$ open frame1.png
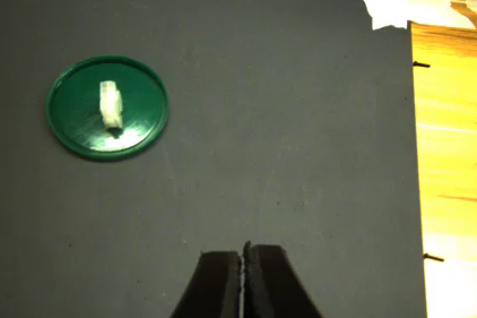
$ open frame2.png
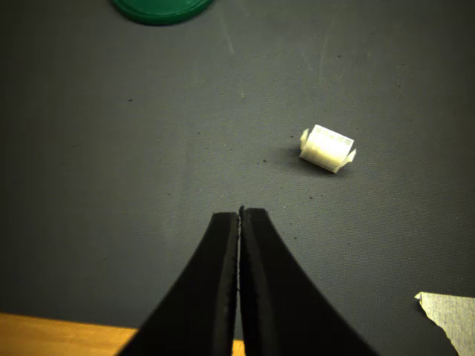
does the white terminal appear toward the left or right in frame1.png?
left
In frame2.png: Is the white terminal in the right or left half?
right
